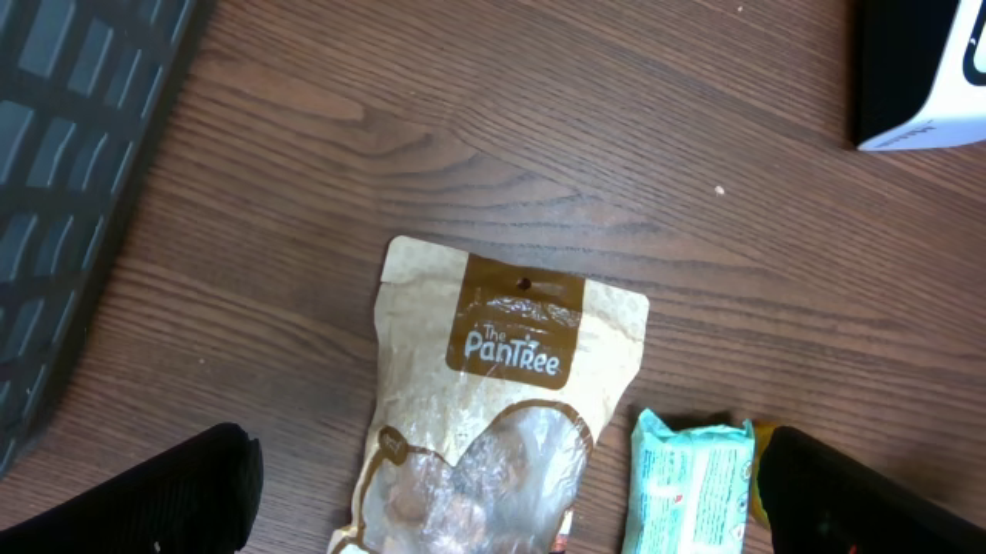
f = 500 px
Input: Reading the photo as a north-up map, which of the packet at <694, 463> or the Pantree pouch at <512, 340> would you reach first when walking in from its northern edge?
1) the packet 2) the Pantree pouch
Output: 2
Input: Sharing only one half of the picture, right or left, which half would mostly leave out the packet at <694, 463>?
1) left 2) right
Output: 1
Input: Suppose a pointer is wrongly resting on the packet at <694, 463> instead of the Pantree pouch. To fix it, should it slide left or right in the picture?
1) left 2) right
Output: 1
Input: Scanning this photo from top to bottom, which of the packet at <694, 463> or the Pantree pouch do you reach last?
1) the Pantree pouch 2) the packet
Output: 2
